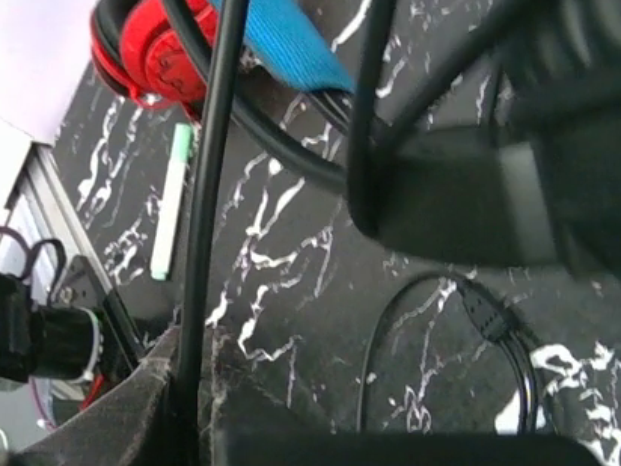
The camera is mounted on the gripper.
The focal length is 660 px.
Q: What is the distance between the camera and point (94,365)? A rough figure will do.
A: 0.53 metres
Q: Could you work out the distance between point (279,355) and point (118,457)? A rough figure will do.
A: 0.33 metres
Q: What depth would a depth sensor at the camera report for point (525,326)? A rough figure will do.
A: 0.30 metres
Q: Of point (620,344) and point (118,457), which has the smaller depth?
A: point (118,457)
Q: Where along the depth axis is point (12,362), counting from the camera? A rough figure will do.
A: 0.46 metres
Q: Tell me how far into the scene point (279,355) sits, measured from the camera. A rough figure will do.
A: 0.40 metres
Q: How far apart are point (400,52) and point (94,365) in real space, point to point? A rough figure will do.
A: 0.35 metres
